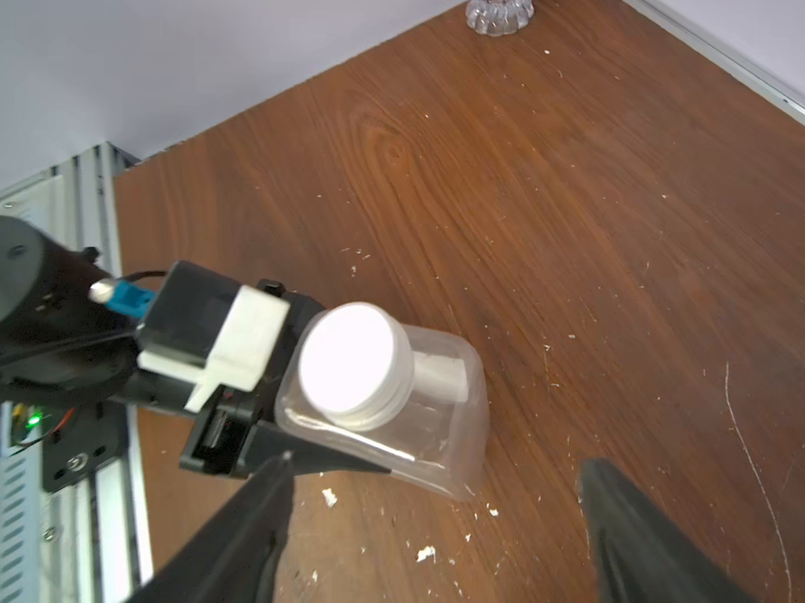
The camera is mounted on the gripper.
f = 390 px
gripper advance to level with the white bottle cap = 5 cm.
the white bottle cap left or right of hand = Left.
